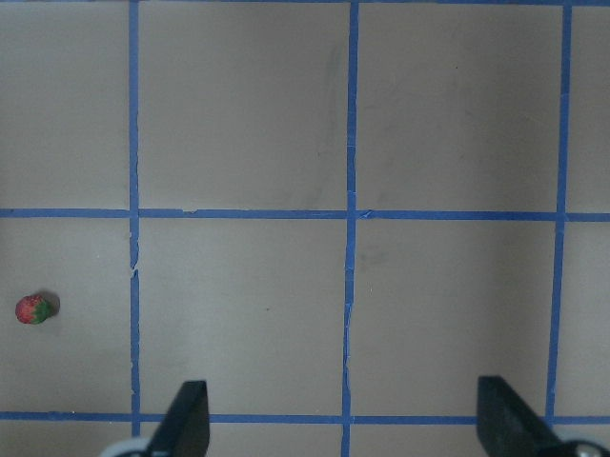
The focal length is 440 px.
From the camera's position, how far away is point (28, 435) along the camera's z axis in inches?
20.17

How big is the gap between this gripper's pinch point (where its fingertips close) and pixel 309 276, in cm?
34.3

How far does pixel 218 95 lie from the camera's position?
1.609ft

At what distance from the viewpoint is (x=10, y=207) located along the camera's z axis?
1.629ft

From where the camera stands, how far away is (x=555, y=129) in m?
0.49

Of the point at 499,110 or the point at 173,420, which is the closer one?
the point at 173,420

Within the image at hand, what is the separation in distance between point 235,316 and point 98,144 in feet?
0.81

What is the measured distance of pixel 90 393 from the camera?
510 mm

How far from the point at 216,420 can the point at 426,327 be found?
0.870ft

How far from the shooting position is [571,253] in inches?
19.77

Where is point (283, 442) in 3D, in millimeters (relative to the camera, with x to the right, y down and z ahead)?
(-26, 247, 515)

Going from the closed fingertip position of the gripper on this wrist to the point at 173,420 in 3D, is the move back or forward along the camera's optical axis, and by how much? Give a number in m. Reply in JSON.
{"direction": "back", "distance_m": 0.041}

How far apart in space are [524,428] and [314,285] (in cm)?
39.3

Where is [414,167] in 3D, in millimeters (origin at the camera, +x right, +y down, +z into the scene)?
(121, -71, 496)

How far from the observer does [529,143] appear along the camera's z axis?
495 millimetres

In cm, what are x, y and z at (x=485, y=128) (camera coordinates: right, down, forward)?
(20.0, -11.4, 49.4)

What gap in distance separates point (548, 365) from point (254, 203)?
0.39m

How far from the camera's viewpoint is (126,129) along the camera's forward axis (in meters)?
0.49

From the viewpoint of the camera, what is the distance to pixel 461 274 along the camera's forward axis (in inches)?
19.83

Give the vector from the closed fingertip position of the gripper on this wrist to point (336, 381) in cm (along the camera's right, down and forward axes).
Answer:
(2.3, 11.7, 35.0)

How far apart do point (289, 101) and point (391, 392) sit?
13.87 inches

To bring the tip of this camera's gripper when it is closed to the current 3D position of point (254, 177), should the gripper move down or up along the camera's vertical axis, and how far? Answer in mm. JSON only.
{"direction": "up", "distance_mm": 117}

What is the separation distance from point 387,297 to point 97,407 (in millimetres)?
358
